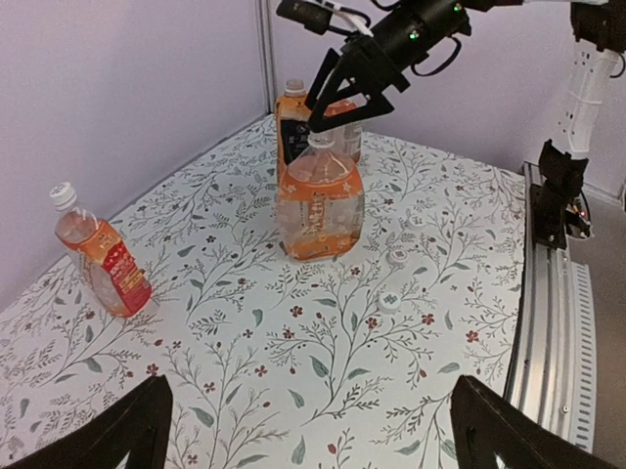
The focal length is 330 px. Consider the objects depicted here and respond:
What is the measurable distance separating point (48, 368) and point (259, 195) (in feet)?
1.515

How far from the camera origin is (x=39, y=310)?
1.338 feet

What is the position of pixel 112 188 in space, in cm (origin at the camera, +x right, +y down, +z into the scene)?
(-39.8, -8.6, 59.1)

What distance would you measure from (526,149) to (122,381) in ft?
3.019

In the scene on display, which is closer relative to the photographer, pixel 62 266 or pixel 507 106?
pixel 62 266

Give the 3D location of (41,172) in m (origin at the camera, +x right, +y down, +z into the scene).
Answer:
(-0.463, -0.100, 0.442)

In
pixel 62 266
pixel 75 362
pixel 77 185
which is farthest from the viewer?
pixel 77 185

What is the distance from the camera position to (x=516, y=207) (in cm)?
56.6

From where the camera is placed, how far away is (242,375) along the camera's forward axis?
350 millimetres

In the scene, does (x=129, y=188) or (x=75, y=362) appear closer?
(x=75, y=362)

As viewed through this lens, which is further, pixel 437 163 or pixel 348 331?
pixel 437 163

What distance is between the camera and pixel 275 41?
0.847 meters

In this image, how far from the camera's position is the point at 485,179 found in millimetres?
643

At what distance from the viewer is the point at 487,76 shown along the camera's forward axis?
0.635m

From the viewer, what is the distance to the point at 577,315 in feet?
1.218

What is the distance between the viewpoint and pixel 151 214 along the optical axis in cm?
58.5

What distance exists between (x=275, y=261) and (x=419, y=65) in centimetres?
57.6

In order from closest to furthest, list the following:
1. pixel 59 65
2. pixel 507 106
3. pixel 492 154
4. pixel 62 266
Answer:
1. pixel 59 65
2. pixel 62 266
3. pixel 507 106
4. pixel 492 154

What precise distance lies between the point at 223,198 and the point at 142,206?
0.171 m

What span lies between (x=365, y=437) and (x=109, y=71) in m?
0.693

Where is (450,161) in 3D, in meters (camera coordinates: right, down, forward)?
(0.317, -0.155, 0.698)

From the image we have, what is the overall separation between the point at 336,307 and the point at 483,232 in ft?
0.965

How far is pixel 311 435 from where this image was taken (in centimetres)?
29.5
